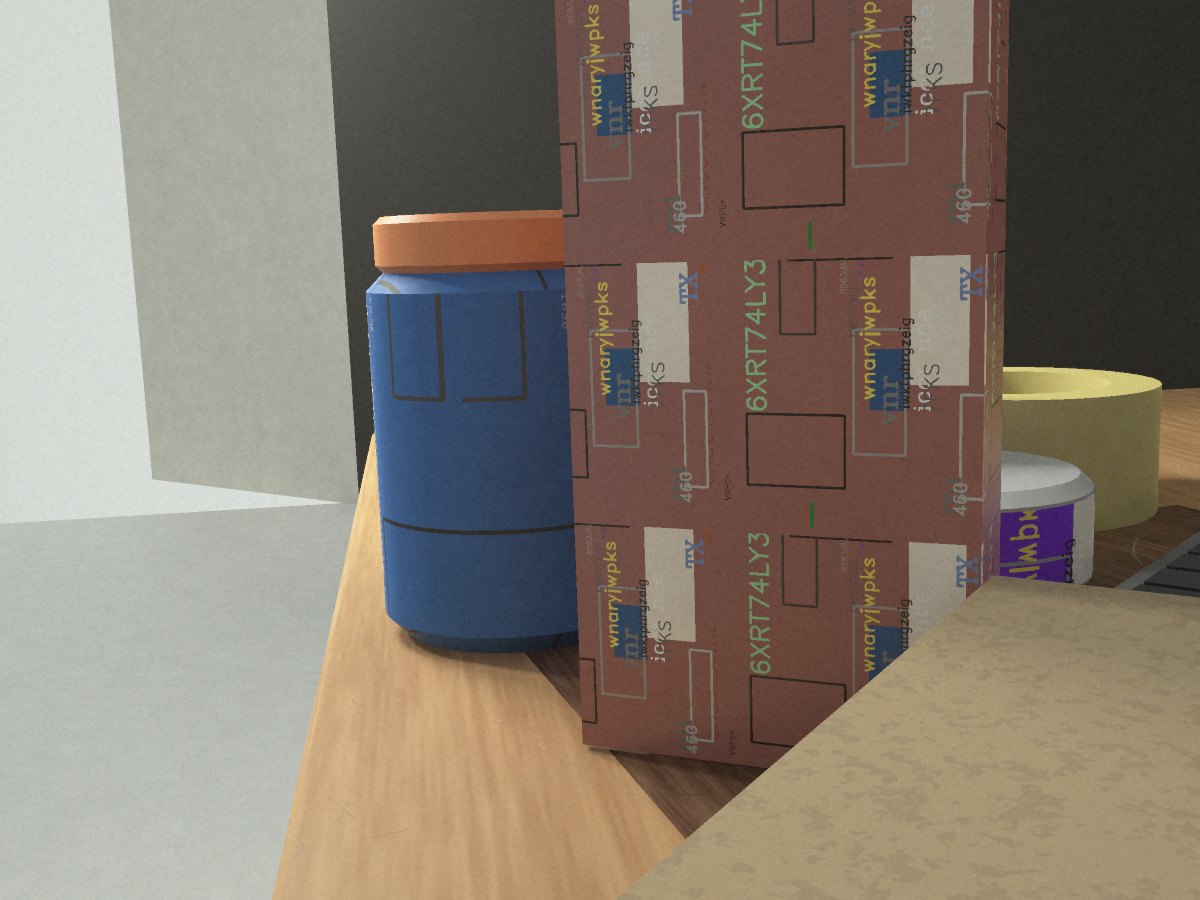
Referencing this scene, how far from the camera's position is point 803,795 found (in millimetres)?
146

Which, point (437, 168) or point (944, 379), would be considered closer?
point (944, 379)

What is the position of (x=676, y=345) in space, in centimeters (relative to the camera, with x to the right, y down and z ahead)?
(1.5, -2.1, 25.7)

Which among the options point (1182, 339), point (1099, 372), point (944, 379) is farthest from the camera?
point (1182, 339)

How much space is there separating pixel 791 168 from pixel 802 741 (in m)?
0.12

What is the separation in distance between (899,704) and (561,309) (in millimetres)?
178

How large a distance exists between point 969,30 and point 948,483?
0.08m

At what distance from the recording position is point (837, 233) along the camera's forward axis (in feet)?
0.79

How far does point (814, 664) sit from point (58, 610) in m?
3.54

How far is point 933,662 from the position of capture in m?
0.19

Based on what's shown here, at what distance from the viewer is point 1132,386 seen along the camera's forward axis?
0.48m

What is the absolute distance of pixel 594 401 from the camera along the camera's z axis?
26.5 centimetres

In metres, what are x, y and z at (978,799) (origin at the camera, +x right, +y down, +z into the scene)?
(0.042, 0.039, 0.144)

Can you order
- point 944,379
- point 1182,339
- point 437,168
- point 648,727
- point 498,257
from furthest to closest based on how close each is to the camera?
1. point 1182,339
2. point 437,168
3. point 498,257
4. point 648,727
5. point 944,379

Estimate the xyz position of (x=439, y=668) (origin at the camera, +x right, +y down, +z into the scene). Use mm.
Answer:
(-42, 57, 336)

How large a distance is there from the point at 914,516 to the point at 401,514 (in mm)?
152

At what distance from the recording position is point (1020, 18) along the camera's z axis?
30.73 inches

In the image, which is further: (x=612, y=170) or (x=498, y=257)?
(x=498, y=257)

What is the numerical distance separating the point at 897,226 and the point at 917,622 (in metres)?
0.07

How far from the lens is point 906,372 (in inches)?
9.46

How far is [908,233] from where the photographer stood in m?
0.24

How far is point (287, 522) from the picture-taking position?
445.6cm

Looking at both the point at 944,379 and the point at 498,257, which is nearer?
the point at 944,379
